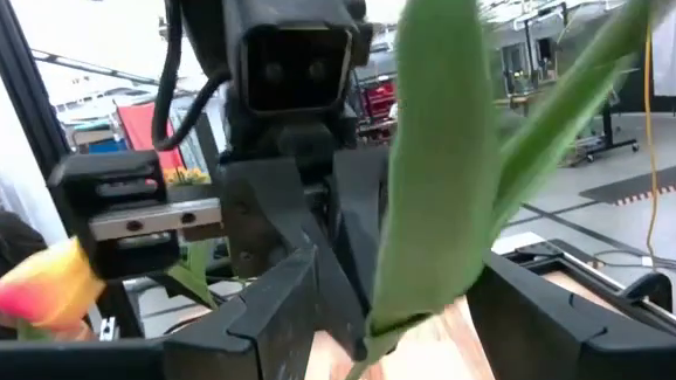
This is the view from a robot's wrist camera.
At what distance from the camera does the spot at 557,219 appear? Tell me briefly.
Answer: Maybe 115.0 in.
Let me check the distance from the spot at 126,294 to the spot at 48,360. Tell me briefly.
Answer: My estimate is 26.8 in.
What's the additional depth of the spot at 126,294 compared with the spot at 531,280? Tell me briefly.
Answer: The spot at 126,294 is farther by 21.4 in.
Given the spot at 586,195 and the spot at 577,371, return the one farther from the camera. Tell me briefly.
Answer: The spot at 586,195, I'd say.
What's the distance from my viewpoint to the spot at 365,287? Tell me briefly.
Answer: 4.9 in from the camera.
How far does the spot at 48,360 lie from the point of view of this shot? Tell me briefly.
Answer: The spot at 48,360 sits about 1.4 in away.
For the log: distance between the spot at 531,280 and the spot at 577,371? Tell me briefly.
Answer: Approximately 0.9 in.
